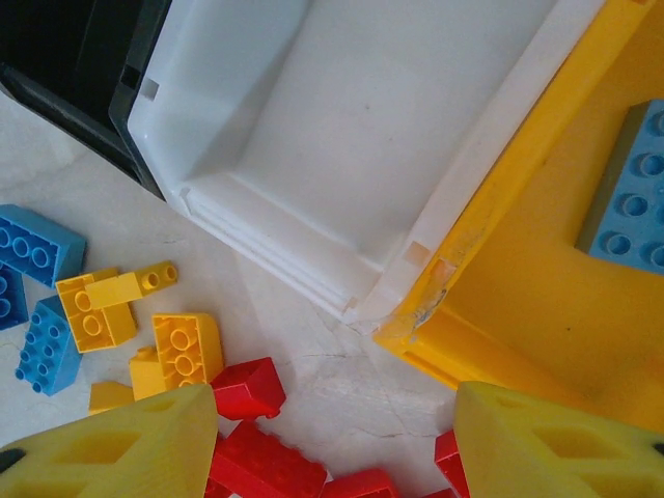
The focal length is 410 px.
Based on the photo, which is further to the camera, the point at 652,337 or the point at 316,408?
the point at 316,408

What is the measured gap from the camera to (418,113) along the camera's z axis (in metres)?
0.195

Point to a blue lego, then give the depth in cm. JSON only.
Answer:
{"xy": [628, 197], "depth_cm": 15.8}

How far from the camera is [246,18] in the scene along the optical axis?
0.172 metres

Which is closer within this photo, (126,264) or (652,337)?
(652,337)

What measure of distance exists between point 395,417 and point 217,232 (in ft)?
0.466

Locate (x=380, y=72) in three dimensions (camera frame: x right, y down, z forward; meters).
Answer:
(0.026, -0.086, 0.196)

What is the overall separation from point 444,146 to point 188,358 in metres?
0.183

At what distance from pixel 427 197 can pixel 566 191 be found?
0.062m

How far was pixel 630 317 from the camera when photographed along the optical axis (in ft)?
0.609

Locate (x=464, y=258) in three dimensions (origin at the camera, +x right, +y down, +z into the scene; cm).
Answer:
(4.2, 0.3, 12.6)

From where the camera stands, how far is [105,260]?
26.7 cm

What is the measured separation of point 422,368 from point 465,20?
0.158m

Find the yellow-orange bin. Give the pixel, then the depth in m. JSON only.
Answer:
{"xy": [519, 280], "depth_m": 0.195}

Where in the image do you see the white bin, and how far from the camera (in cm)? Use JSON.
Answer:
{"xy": [363, 135], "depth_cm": 20.4}

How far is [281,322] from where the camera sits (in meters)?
0.239

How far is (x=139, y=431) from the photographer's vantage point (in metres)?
0.069

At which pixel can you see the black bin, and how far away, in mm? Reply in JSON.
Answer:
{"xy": [62, 52], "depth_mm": 235}

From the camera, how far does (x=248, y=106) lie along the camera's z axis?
20.8cm

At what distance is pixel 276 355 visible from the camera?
0.801ft

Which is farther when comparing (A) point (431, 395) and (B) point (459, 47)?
(A) point (431, 395)
